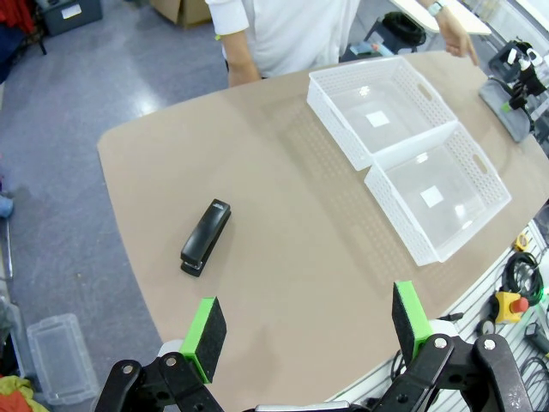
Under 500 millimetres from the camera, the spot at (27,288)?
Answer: Nope.
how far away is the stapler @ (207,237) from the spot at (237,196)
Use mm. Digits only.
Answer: 114
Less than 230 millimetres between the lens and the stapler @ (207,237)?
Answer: Nope.
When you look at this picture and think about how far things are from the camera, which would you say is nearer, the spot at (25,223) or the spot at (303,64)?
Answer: spot at (303,64)
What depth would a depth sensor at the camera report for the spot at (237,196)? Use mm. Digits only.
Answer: 525
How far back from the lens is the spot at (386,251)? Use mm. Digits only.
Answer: 529
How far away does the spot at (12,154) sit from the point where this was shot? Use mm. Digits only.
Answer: 1422
